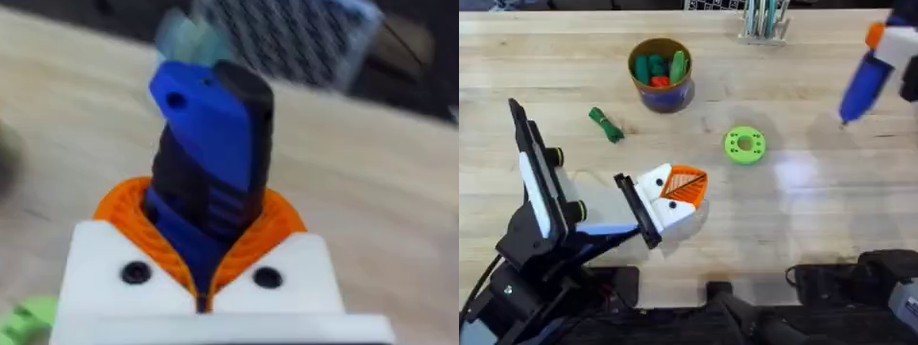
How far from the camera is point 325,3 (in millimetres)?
1421

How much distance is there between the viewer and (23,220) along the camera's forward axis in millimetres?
464

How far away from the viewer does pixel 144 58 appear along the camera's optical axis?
0.637 m

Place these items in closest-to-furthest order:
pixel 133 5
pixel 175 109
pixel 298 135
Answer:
pixel 175 109 → pixel 298 135 → pixel 133 5

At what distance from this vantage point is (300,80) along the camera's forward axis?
1644mm

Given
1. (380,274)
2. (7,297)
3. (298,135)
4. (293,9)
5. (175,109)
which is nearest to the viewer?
(175,109)

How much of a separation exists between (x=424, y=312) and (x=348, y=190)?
163 millimetres

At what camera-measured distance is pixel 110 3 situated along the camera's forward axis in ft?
6.646

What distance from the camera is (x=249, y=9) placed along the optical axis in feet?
5.065

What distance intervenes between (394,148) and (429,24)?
7.060 ft

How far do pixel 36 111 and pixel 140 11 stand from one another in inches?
65.01

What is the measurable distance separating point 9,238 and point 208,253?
14.45 inches

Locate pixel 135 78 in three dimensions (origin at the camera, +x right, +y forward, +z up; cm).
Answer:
(-13.9, 61.2, 13.9)

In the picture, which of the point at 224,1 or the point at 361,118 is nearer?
the point at 361,118

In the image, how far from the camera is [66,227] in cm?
46.9

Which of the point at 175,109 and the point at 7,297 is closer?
the point at 175,109

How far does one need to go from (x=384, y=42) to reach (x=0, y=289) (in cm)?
212.1

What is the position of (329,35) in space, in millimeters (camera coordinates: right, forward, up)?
(340, 1483, 474)

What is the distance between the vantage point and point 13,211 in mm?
468

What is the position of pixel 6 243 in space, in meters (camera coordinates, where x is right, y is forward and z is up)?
(-0.244, 0.446, -0.078)

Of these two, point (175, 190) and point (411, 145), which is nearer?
point (175, 190)

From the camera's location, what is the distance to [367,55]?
6.852ft

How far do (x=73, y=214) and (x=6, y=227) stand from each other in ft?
0.241
